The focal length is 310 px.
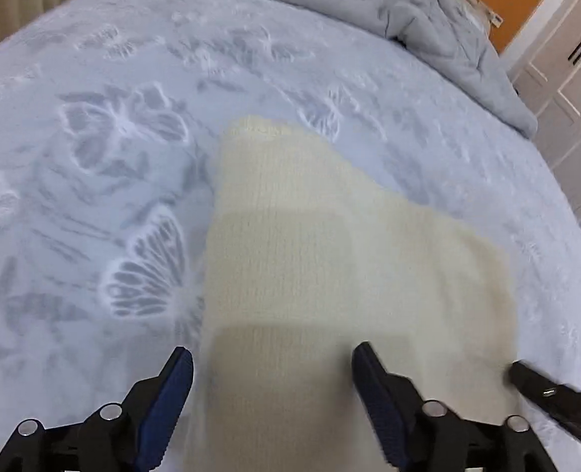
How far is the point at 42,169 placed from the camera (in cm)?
18.7

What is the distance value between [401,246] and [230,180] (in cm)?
11.3

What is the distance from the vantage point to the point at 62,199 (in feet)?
0.595

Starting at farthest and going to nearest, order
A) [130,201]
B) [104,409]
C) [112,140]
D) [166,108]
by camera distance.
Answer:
[166,108]
[112,140]
[130,201]
[104,409]

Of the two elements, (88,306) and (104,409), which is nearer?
(104,409)

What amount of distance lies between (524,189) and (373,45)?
1.758 ft

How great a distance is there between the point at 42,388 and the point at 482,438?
204 mm

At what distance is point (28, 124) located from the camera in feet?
0.669

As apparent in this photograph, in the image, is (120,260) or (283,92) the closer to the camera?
(120,260)

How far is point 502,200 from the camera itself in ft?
1.521

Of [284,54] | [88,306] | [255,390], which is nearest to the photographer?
[255,390]

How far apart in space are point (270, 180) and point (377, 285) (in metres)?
0.082

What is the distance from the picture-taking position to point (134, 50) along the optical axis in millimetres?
324

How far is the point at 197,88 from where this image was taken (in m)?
0.309

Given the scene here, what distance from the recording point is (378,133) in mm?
391

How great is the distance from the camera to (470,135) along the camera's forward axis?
0.587 meters

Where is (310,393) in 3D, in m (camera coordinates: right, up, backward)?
(0.009, -0.063, -0.113)

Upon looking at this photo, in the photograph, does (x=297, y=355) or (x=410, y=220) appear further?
(x=410, y=220)

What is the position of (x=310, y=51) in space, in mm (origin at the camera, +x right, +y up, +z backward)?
(42, 340, -497)

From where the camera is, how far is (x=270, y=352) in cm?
11.8

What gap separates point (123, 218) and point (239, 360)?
0.456 feet

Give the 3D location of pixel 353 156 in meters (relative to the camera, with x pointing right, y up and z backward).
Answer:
(0.070, 0.089, -0.332)

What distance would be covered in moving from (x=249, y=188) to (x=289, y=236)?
0.122 ft
